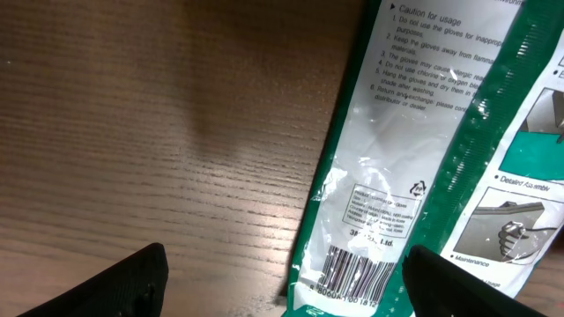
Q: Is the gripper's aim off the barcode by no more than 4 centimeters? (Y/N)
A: N.
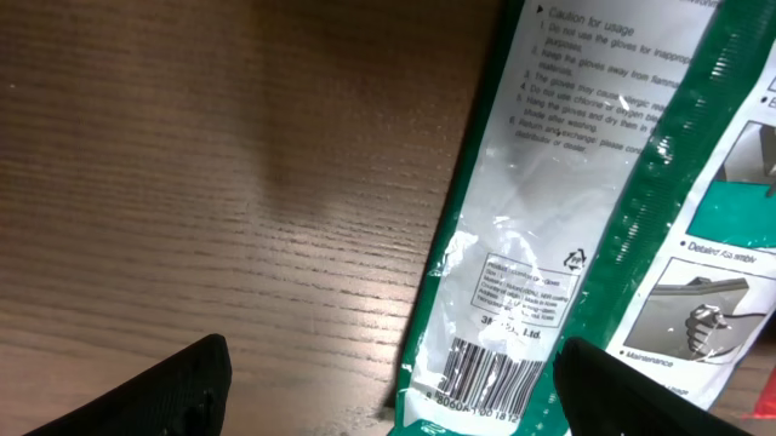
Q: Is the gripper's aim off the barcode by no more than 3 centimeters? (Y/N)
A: N.
